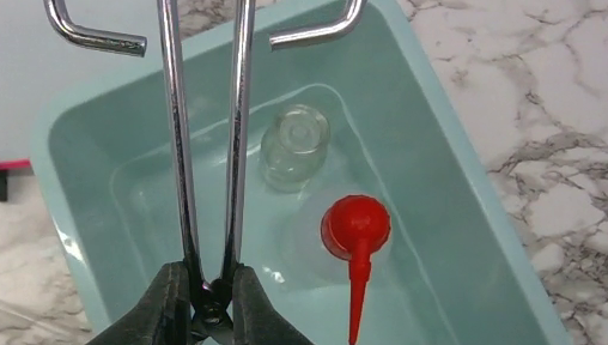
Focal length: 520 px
the surface at [593, 177] range from camera - 44.7 centimetres
depth reading for the surface at [599, 265] - 43.1 centimetres
farther item, the surface at [415, 110] vs the surface at [29, 294] - the surface at [29, 294]
est. distance the surface at [131, 256] to the surface at [593, 177] - 36.6 centimetres
line length the surface at [599, 265] to the surface at [139, 225] - 35.7 centimetres
depth of the surface at [297, 89] - 36.8 centimetres
the surface at [131, 256] observed depth - 34.6 centimetres
